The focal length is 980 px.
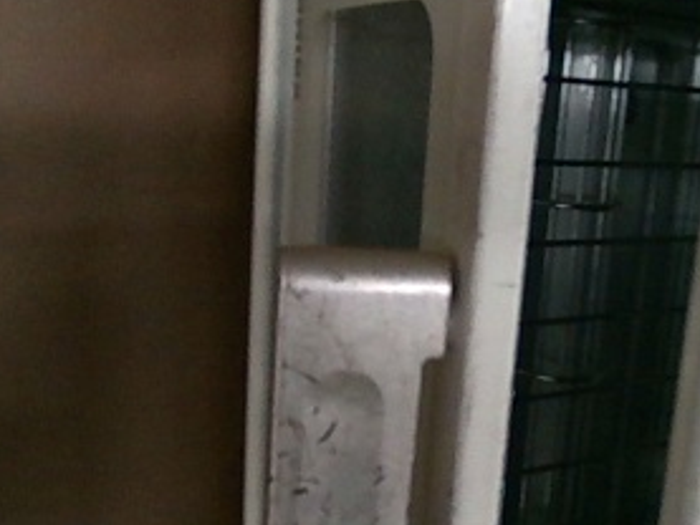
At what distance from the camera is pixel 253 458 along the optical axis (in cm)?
31.3

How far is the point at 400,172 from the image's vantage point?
0.241 meters

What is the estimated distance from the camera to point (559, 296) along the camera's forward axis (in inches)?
13.49

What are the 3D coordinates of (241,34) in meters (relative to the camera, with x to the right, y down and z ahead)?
(-0.034, -0.073, 0.316)

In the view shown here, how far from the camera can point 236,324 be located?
336 mm

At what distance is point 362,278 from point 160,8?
0.622 feet

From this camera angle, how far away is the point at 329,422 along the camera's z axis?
14.2 cm

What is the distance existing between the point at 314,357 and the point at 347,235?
0.394 feet

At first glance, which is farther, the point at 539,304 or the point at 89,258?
the point at 539,304

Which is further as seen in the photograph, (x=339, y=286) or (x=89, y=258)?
(x=89, y=258)

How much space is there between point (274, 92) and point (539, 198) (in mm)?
100

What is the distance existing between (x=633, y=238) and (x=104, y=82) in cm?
18.7

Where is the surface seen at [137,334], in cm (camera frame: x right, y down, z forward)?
(-6.8, 2.3, 31.9)

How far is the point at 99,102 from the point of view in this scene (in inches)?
11.75

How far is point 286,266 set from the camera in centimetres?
13.8

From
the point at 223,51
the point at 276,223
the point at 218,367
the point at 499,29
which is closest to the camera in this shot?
the point at 499,29

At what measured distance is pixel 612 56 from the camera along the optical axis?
1.048 feet

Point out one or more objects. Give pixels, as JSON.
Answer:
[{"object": "black wire rack", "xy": [612, 314]}]
